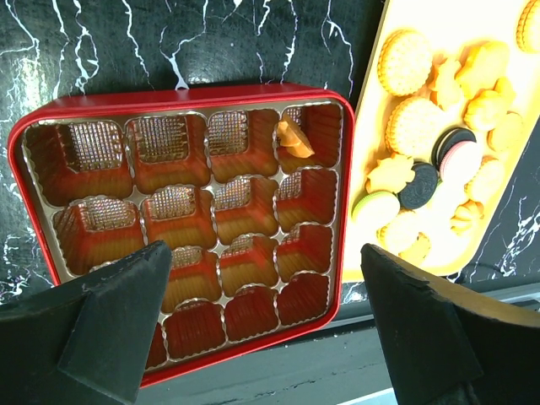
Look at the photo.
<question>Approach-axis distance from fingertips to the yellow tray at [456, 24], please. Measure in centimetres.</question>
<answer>That'd be 20.6 centimetres.</answer>
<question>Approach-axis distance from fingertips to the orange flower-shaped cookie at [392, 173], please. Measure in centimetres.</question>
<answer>That'd be 12.1 centimetres.</answer>
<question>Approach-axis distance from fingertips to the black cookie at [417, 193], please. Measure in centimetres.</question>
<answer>That'd be 12.8 centimetres.</answer>
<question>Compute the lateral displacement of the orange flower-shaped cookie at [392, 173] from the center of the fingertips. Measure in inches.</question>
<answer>It's 4.1 inches to the right.</answer>
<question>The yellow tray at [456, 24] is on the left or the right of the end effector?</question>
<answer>I'm going with right.</answer>
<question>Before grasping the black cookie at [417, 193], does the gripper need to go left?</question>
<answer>nope</answer>
